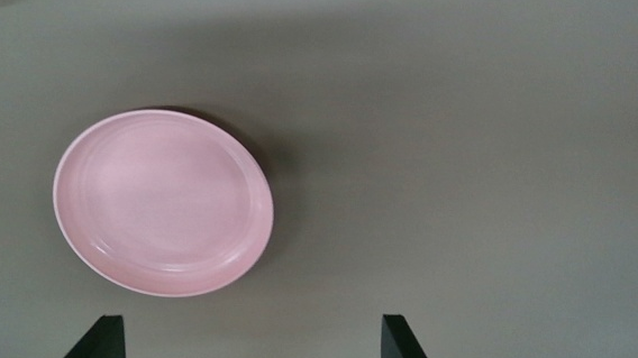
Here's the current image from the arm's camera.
Before I do anything, I need to know how wide the pink plate is. Approximately 7.7 inches
Tell me the distance from the viewpoint to the pink plate. Approximately 16.6 inches
